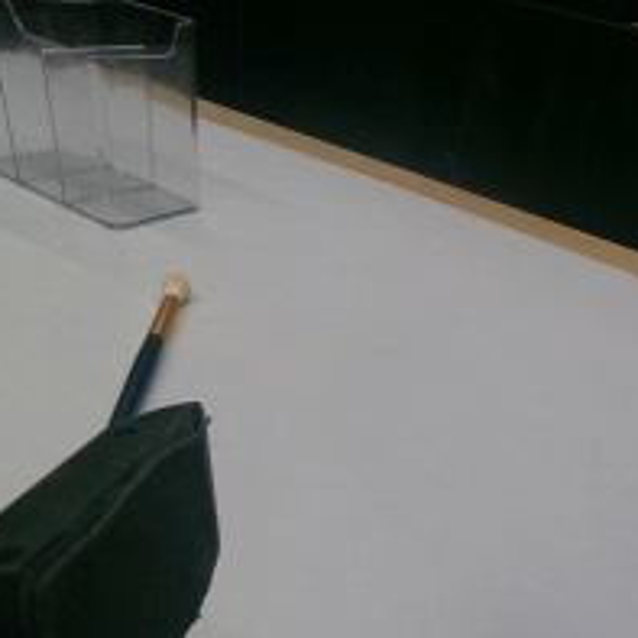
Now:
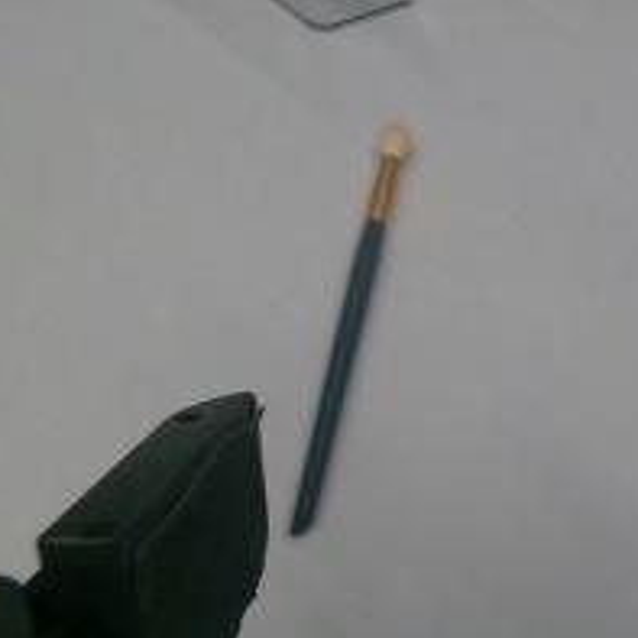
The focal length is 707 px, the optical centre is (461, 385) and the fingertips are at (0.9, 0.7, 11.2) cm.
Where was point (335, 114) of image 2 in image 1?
[125, 278]
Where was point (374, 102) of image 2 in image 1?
[160, 268]
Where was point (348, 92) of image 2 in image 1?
[137, 264]
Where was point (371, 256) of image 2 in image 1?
[150, 360]
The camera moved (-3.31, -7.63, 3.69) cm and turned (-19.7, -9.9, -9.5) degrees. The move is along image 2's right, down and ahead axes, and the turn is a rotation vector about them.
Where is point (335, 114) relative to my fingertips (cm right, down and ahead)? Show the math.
Match in image 1: (125, 278)
Lens distortion: small
With the camera's turn undone = (125, 278) rotated by (19.7, 9.9, 9.5) degrees = (276, -29)
Parallax in y = -29 - 114 = -143 px
Pixels from centre = -29 - 385 = -414 px
Depth = (focal length · move down - pixels from centre · move ahead) / parallax = (707 · (-7.63) - (-414) · 3.69) / (-143) = (-5394.41 - (-1527.66)) / (-143) = -3866.75 / (-143) = 27.0 cm
Right of the camera = (x - centre x) · depth / focal length = (335 - 461) · 27.0 / 707 = -4.8 cm
Down from the camera = (y - centre y) · depth / focal length = (114 - 385) · 27.0 / 707 = -10.3 cm
Offset = (right, down, depth) - fingertips = (-4.8, -10.3, 27.0) - (0.9, 0.7, 11.2) = (-5.7, -11.0, 15.8) cm
Between the fingers? no
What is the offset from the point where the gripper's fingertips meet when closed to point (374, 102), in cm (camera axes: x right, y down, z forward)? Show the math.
Match in image 1: (160, 268)
Lens distortion: small
With the camera's turn undone = (160, 268) rotated by (19.7, 9.9, 9.5) degrees = (312, -37)
Parallax in y = -37 - 102 = -139 px
Pixels from centre = -37 - 385 = -422 px
Depth = (focal length · move down - pixels from centre · move ahead) / parallax = (707 · (-7.63) - (-422) · 3.69) / (-139) = (-5394.41 - (-1557.18)) / (-139) = -3837.23 / (-139) = 27.6 cm
Right of the camera = (x - centre x) · depth / focal length = (374 - 461) · 27.6 / 707 = -3.4 cm
Down from the camera = (y - centre y) · depth / focal length = (102 - 385) · 27.6 / 707 = -11.0 cm
Offset = (right, down, depth) - fingertips = (-3.4, -11.0, 27.6) - (0.9, 0.7, 11.2) = (-4.3, -11.7, 16.4) cm
Between the fingers? no
